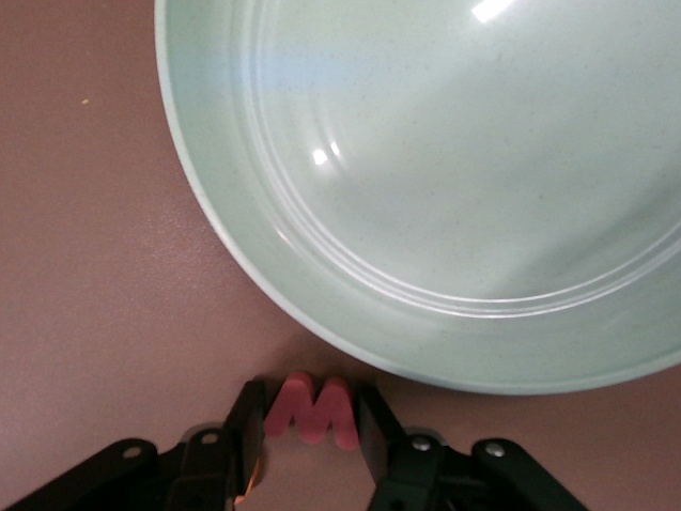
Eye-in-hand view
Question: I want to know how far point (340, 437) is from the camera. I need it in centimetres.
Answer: 14.8

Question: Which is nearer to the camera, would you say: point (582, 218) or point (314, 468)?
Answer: point (582, 218)

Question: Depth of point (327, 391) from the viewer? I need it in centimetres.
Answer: 14.5

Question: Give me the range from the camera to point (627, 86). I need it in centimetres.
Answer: 12.3

